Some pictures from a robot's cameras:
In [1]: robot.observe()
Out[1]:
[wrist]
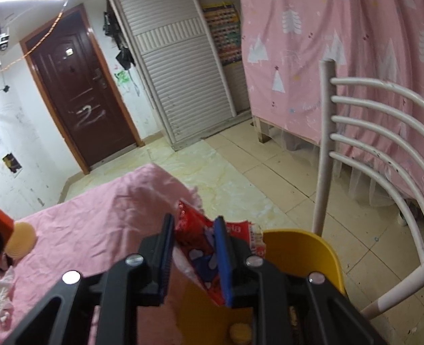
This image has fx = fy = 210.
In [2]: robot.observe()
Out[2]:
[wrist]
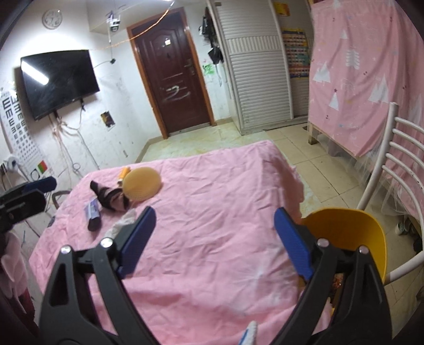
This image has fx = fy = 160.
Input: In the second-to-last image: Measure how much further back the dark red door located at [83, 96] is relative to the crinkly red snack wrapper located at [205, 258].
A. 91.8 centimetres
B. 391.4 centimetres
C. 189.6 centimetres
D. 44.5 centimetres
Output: C
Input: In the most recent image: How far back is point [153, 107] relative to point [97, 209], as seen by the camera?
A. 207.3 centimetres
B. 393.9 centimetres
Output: A
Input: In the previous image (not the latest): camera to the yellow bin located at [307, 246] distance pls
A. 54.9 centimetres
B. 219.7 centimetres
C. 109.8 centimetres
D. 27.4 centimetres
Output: D
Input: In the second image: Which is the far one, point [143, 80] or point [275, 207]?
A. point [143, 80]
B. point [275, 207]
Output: A
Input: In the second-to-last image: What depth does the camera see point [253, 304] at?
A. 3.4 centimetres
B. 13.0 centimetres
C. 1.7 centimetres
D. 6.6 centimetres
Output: D
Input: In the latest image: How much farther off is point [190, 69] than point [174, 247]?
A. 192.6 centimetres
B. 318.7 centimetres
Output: A
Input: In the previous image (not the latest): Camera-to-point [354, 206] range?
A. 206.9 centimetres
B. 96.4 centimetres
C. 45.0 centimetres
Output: B
